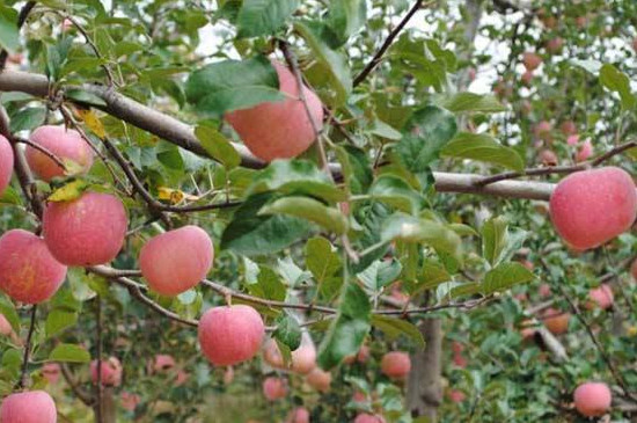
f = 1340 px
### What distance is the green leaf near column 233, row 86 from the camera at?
3.8 ft, roughly.

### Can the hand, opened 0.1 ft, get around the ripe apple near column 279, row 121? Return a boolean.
False

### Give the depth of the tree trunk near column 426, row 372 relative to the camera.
9.9 ft or so.

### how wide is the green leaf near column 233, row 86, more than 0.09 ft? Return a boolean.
True

